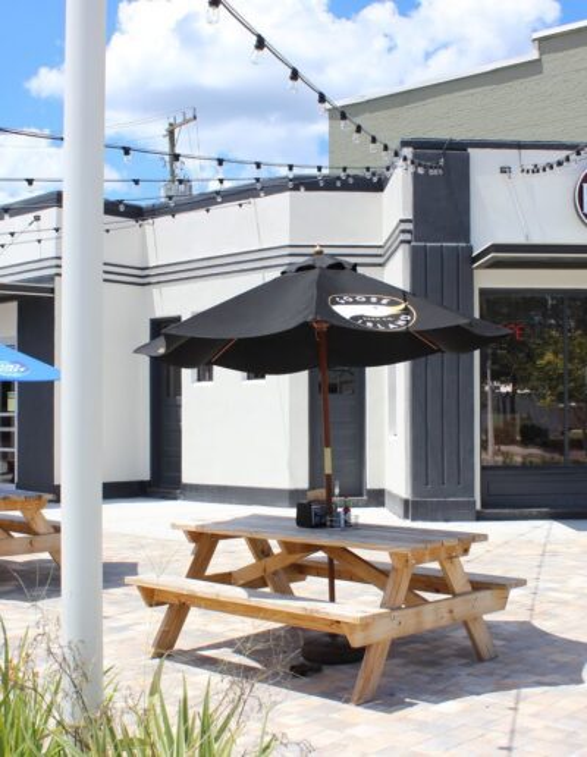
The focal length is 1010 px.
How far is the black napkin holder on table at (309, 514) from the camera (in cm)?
617.6
